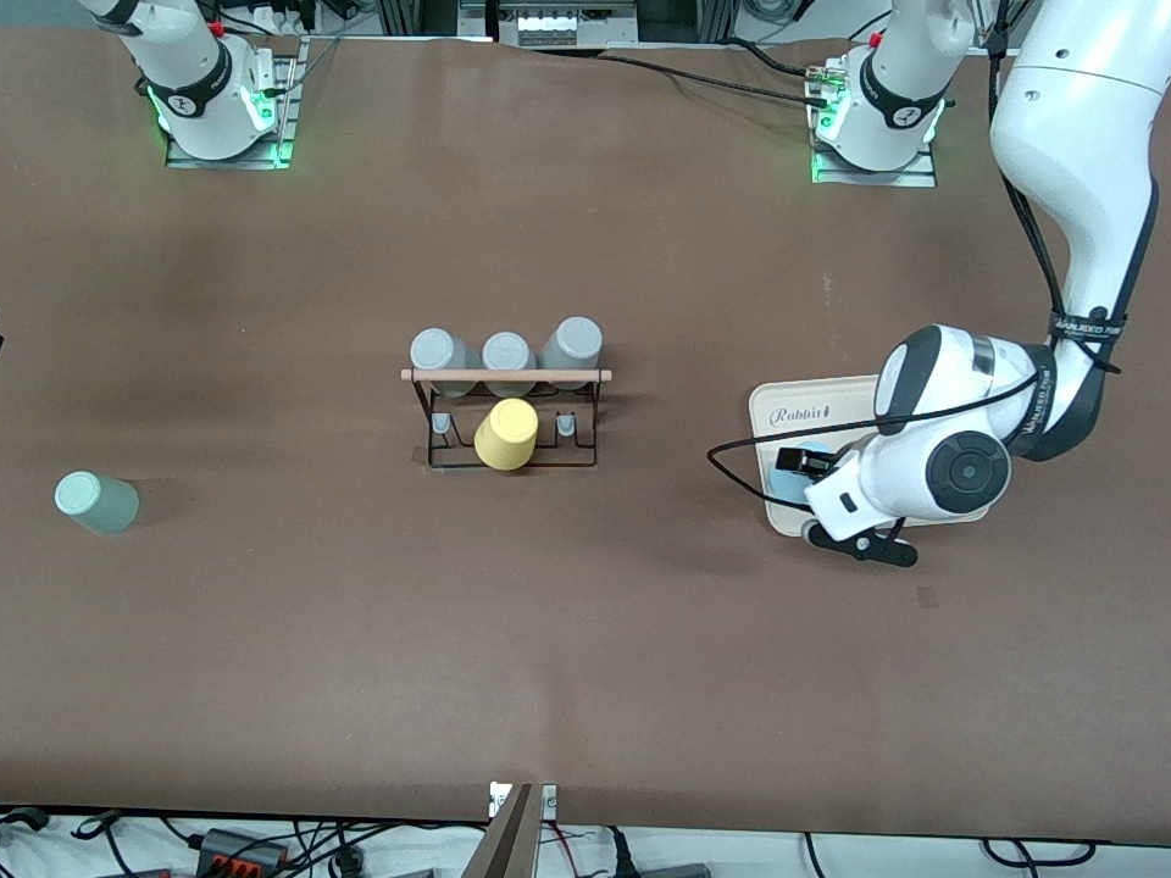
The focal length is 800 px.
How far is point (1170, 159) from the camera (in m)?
1.272
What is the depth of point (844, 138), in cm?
123.8
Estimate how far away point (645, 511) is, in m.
1.087
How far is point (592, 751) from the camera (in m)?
0.987
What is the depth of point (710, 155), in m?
1.278
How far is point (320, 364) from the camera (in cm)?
115.8
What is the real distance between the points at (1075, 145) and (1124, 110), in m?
0.036
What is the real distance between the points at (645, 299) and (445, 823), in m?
0.762
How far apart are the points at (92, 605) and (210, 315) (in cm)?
43.8
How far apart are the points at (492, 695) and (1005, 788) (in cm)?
63.9
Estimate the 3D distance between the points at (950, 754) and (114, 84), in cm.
159.0
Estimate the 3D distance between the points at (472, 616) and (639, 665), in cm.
22.5
